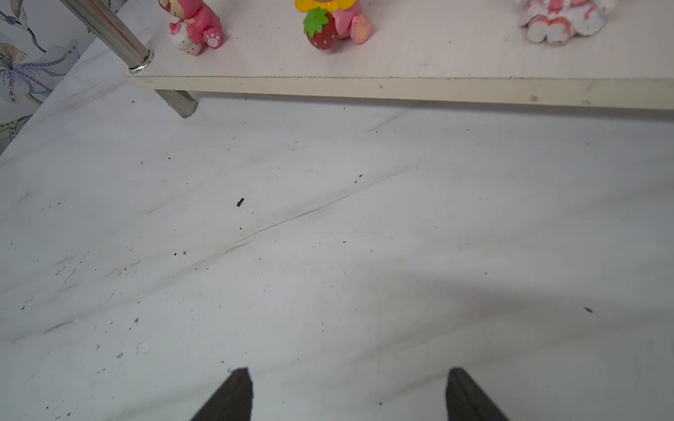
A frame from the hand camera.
distance from camera to point [517, 195] (metres)?
0.19 m
What's the distance from my viewpoint to point [157, 354] (metres)?
0.23 m
Would you say point [101, 231] is behind point [632, 87], depth-wise, from the camera's view? Answer yes or no.
yes
Which has the larger depth value, point [484, 302] or point [522, 403]?
point [484, 302]
Measure point [517, 195] to point [632, 87], straight line. I need it in metres.
0.07 m
Depth reading at point [202, 160] (metres)?
0.32 m
Let me check the distance from point [101, 231] to point [484, 302]. I need it in metres.
0.37 m
